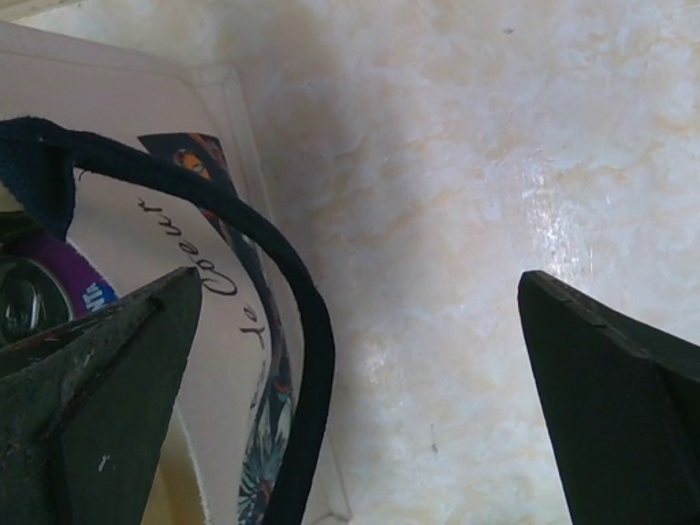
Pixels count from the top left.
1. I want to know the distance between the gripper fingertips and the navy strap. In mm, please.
About 90 millimetres.
